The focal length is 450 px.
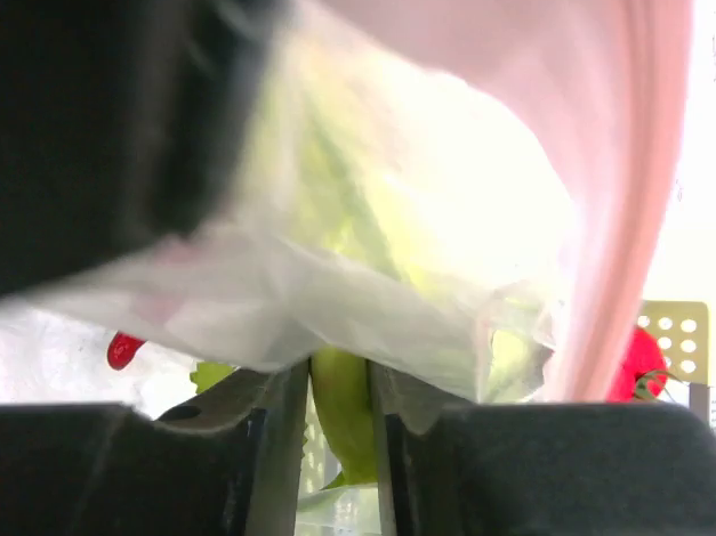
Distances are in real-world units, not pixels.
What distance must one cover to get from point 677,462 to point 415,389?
5.6cm

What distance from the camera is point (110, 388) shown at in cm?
21.3

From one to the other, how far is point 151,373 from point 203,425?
179 millimetres

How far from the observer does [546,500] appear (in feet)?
0.096

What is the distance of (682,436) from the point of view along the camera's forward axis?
0.032 metres

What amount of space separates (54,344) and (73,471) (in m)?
0.209

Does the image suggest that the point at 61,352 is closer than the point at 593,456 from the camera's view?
No

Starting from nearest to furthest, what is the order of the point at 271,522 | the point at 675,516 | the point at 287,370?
the point at 675,516 < the point at 271,522 < the point at 287,370

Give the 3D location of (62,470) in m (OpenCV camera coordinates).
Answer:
(-0.021, 0.014, 0.031)

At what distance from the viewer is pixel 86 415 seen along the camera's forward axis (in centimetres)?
3.4

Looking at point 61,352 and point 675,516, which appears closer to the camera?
point 675,516

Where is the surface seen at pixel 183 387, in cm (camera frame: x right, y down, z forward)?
(-9.0, 6.1, 22.9)

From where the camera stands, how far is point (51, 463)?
0.031m

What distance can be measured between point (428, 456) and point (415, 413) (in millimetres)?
27

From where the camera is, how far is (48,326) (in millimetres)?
202

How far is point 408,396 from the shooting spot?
0.266 ft

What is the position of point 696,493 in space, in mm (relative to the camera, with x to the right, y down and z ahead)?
(22, 15, 29)

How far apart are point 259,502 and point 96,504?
4.1 centimetres

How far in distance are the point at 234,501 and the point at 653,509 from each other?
5.0cm

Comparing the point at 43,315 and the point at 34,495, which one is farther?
the point at 43,315

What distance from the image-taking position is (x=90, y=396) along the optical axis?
0.210 metres

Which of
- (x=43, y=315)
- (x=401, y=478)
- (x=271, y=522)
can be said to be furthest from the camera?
(x=43, y=315)

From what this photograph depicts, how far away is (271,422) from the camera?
0.079 metres
